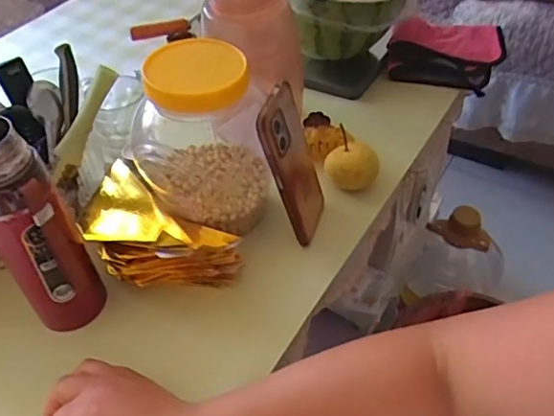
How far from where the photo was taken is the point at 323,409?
1.303ft

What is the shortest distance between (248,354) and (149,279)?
0.407 feet

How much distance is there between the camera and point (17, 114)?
539mm

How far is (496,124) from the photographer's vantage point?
123.5 centimetres

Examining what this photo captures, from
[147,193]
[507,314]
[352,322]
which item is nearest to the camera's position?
[507,314]

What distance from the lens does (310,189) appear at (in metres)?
0.596

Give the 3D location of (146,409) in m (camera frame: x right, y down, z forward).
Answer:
(-0.097, 0.150, 0.392)

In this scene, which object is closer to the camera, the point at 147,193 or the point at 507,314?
the point at 507,314

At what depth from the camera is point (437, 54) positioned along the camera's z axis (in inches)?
31.46

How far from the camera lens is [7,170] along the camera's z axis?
0.396m

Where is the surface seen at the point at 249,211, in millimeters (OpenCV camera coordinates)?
(-30, 4, 564)

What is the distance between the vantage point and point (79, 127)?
553 millimetres

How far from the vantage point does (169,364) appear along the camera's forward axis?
525mm

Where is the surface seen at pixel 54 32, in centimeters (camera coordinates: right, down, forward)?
(-39.8, -31.3, 93.9)

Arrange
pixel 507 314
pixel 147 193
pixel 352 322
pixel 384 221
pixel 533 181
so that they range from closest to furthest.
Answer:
pixel 507 314 → pixel 147 193 → pixel 384 221 → pixel 352 322 → pixel 533 181

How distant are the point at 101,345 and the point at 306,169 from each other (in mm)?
278

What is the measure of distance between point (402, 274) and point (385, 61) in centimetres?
38.2

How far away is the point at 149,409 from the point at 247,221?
23.0cm

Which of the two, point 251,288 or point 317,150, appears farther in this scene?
point 317,150

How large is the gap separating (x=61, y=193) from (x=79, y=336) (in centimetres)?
15.7

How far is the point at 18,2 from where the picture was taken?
1.331 m

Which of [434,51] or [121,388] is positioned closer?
[121,388]

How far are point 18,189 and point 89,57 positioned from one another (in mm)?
579
